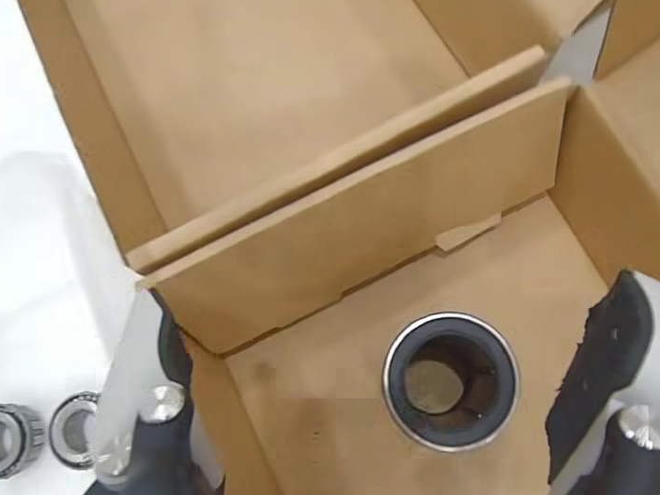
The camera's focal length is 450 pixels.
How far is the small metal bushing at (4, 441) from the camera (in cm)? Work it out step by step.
Physical span ≈ 3.7 cm
Edges: (4, 404), (4, 477)
Span in the image = 477 - 404 = 73 px
Depth = focal length * physical span / span in the image = 450 * 3.7 / 73 = 22.8 cm
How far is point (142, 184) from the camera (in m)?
0.255
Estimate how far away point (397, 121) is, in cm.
19.0
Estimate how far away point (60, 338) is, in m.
0.247
